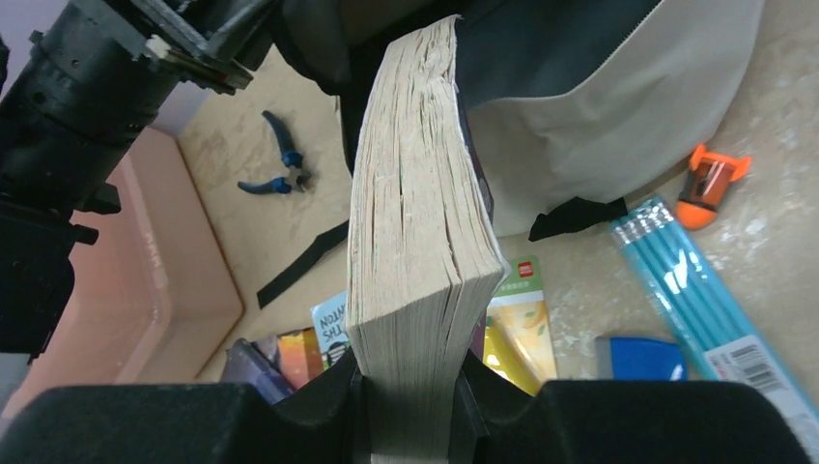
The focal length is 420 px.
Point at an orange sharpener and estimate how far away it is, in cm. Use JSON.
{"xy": [718, 169], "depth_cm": 25.6}
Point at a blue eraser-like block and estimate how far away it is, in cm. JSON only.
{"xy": [635, 358], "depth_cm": 27.3}
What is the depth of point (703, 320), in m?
0.261
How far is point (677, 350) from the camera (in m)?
0.262
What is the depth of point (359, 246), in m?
0.091
